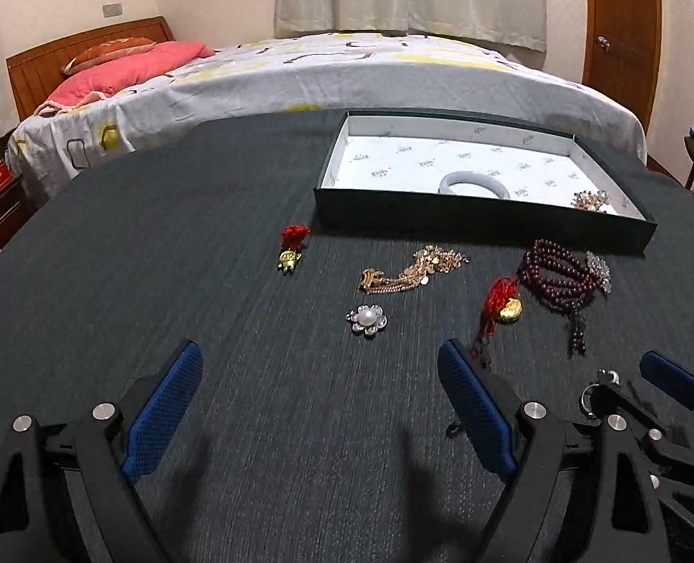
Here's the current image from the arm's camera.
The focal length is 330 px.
### Compute the depth of the bed seen at (321, 76) in camera coordinates. In cm, please.
approximately 55.4 cm

### Please report the distance between the lens and the small red charm seen at (292, 247). In cm, please.
approximately 23.2 cm

### Calculate the distance from the gold brooch seen at (593, 200) to the small red charm seen at (292, 247). In cm, please.
approximately 30.2 cm

